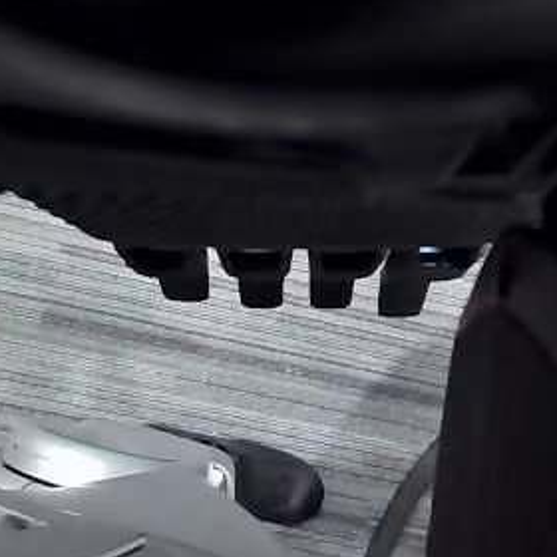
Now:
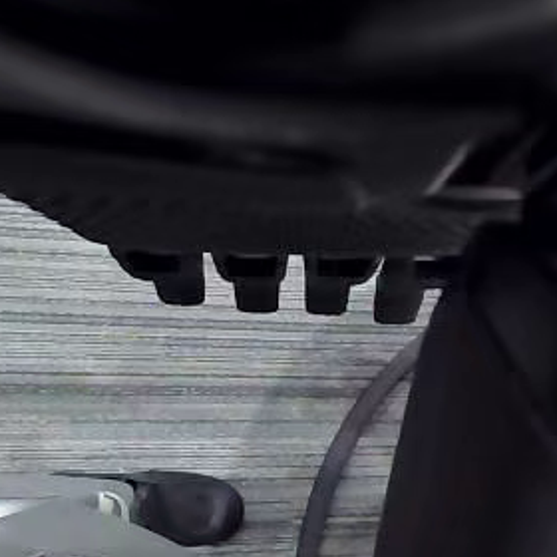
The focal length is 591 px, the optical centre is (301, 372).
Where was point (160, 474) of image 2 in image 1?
[250, 446]
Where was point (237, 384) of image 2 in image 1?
[341, 373]
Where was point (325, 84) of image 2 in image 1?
on the gripper
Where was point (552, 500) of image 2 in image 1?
on the gripper
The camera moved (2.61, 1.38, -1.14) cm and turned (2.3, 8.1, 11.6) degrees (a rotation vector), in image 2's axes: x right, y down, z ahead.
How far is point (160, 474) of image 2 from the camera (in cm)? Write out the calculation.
Match in image 1: (250, 446)
Lens distortion: small
With the camera's turn undone = (250, 446) rotated by (-2.3, -8.1, -11.6) degrees = (183, 489)
Disparity in x = 183 - 160 = 23 px
Pixels from centre = 183 - 301 = -118 px
Depth = (focal length * move right - pixels from centre * move ahead) / disparity = (591 * 2.61 - (-118) * (-1.14)) / 23 = (1542.51 - 134.52) / 23 = 1407.99 / 23 = 61.2 cm
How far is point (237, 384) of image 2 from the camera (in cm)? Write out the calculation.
Match in image 1: (341, 373)
Lens distortion: small
With the camera's turn undone = (341, 373) rotated by (-2.3, -8.1, -11.6) degrees = (260, 397)
Disparity in x = 260 - 237 = 23 px
Pixels from centre = 260 - 301 = -41 px
Depth = (focal length * move right - pixels from centre * move ahead) / disparity = (591 * 2.61 - (-41) * (-1.14)) / 23 = (1542.51 - 46.74) / 23 = 1495.77 / 23 = 65.0 cm
